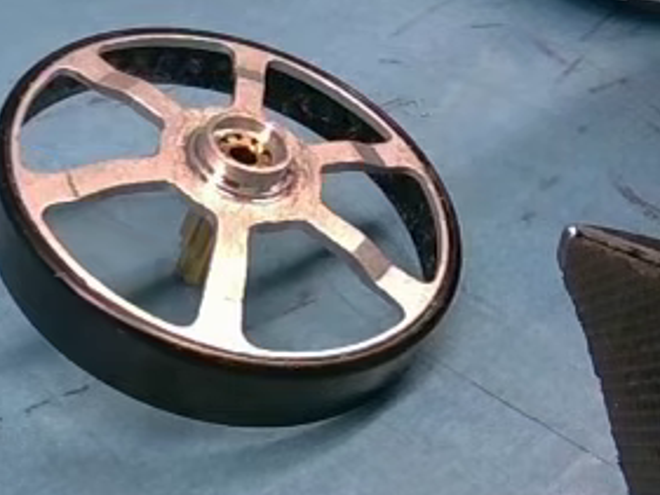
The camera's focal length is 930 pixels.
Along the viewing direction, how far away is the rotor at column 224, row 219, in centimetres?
From where the picture was taken, the rotor at column 224, row 219 is about 15.1 cm away.
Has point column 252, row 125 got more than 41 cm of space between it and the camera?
No.
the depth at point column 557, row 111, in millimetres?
The camera is separated from point column 557, row 111 by 246 mm.
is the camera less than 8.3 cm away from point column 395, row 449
No.
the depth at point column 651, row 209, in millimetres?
From the viewpoint of this photo, point column 651, row 209 is 213 mm away.
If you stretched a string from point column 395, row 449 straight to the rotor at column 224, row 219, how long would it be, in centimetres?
The estimated distance from the rotor at column 224, row 219 to point column 395, row 449 is 4.5 cm.
